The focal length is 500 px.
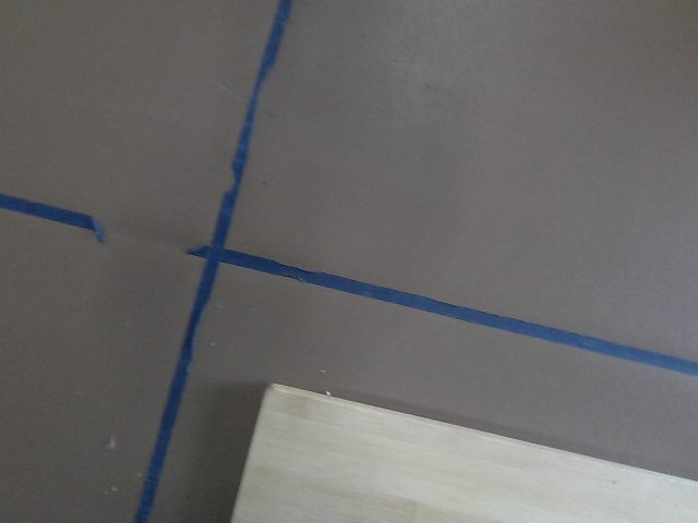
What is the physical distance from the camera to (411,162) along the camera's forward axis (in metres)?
0.37

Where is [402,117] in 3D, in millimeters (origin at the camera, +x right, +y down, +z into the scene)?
(38, -104, 368)

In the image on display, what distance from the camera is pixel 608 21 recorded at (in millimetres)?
381

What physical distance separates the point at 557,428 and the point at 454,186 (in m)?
0.19

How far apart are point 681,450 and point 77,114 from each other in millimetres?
503

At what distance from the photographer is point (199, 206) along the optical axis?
36.0cm

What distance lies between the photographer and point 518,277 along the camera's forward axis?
0.37 meters

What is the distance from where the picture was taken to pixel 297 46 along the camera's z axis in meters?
0.37

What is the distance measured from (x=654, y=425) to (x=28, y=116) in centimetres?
50.6

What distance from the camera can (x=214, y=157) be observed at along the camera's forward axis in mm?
361

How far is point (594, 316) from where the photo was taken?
371 millimetres

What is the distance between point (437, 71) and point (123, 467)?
1.185 ft

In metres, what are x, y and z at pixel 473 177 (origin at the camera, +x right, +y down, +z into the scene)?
(0.091, -0.061, 0.370)

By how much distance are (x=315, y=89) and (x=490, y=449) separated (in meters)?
0.28

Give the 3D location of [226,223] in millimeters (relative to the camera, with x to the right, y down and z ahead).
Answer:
(-89, -26, 360)

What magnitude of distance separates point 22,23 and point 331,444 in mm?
371

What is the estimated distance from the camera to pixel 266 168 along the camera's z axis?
36.2 centimetres

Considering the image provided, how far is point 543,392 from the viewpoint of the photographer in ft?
1.21
